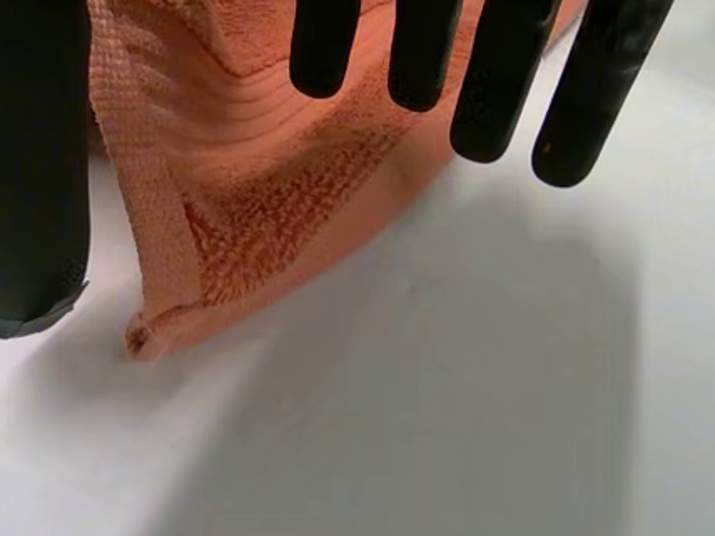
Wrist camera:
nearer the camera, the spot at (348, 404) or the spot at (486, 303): the spot at (348, 404)
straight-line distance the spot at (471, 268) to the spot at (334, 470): 0.068m
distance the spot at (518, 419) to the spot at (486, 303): 0.033m
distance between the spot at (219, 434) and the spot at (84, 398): 0.025m
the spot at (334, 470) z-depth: 0.112m
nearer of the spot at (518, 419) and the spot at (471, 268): the spot at (518, 419)
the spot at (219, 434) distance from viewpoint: 0.113m
